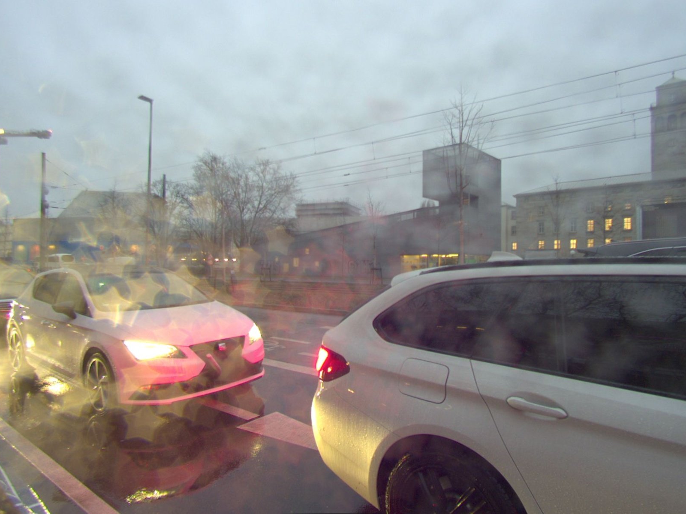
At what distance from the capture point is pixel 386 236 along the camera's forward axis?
48.6m

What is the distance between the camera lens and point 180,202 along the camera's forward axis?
246 ft

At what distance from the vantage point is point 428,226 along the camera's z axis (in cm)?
4491

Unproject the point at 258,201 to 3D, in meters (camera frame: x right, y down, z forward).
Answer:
(-14.42, -9.12, 72.87)

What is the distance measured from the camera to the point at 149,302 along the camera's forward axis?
19.7 ft

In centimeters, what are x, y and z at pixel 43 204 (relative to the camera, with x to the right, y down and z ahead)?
(-2349, -402, 3331)

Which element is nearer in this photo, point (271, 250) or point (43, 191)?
point (43, 191)

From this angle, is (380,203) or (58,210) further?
(58,210)

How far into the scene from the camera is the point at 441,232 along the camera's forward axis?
43876mm

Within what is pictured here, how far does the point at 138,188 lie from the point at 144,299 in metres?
74.7

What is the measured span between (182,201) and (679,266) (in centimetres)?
7824

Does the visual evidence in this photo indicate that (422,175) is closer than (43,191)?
No

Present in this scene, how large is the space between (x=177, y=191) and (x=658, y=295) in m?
79.0

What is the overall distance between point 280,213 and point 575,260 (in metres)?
77.1

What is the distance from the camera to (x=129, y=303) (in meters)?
5.86

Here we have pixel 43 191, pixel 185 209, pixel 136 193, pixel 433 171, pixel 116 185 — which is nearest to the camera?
pixel 116 185

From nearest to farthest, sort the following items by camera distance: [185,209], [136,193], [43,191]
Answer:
[43,191] < [185,209] < [136,193]

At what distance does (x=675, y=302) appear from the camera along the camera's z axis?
166 centimetres

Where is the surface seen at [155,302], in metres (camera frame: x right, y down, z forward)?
(-2.67, 0.63, 6.09)

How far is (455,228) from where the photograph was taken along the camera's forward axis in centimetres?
4296

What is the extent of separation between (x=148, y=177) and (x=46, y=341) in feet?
51.5

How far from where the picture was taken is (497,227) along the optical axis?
4844cm

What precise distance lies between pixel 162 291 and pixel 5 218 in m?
39.5
